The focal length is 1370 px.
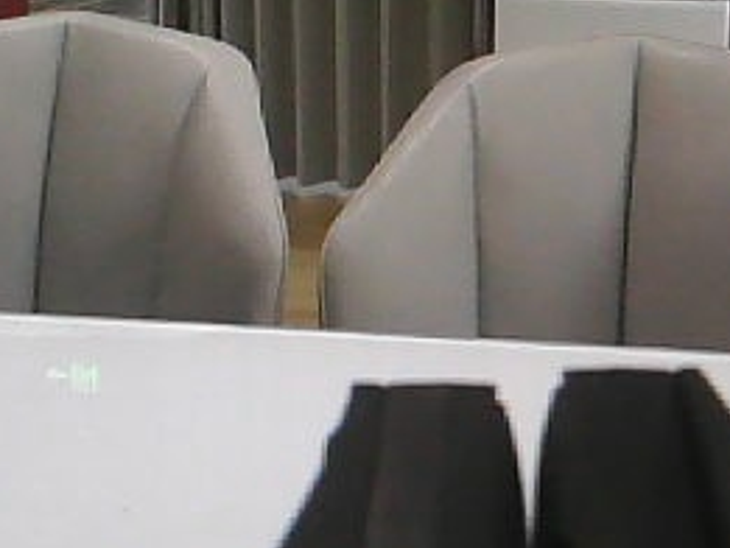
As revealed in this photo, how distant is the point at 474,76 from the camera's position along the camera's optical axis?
1.197 metres

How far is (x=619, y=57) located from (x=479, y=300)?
0.248m

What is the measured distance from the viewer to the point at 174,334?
0.949m

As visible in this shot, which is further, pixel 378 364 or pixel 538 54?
pixel 538 54

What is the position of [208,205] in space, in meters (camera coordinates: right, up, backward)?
(-0.131, 0.058, -1.175)

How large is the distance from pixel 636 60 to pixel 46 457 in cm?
65.0

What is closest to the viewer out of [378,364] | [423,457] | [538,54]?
[423,457]

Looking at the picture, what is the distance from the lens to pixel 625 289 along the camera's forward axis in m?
1.187

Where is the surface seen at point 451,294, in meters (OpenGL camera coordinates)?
(0.073, -0.018, -1.176)

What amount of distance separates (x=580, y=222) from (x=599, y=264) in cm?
4.0

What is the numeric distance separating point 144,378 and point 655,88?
1.762 feet

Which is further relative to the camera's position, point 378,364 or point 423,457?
point 378,364

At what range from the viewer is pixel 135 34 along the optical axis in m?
1.281

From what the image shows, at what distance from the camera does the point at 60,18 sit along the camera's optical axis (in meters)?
1.311

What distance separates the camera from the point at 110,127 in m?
1.256

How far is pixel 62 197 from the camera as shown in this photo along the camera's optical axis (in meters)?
1.279

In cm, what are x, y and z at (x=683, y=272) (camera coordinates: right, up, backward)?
(26.9, 0.0, -115.3)

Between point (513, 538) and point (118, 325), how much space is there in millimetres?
886

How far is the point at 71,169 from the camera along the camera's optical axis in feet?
4.183

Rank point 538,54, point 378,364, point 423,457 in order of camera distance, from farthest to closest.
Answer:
point 538,54, point 378,364, point 423,457

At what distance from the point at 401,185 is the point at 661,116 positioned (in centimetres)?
23.4

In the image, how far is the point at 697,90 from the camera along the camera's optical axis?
1154mm
